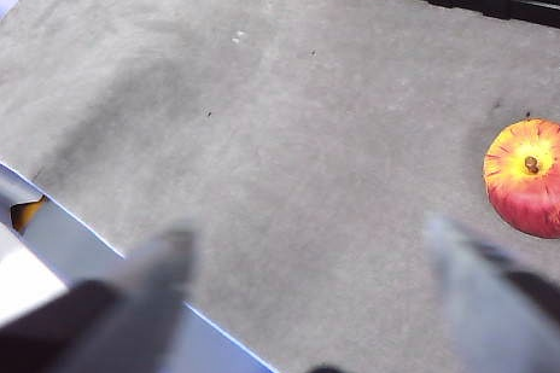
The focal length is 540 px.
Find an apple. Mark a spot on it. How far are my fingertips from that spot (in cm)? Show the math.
Where the fingertips would meet: at (317, 228), depth ≈ 13.4 cm
Apple: at (542, 168), depth ≈ 33.1 cm
Ahead = object depth - fingertip depth = 33.1 - 13.4 = 19.7 cm
Right of the fingertips ≈ 13.6 cm
Down from the fingertips ≈ 0.1 cm
Total distance = sqrt(ahead^2 + right^2 + down^2) = sqrt(19.7^2 + 13.6^2 + 0.1^2) = 23.9 cm
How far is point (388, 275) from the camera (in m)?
0.392
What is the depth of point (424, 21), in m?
0.510
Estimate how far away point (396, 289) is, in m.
0.385
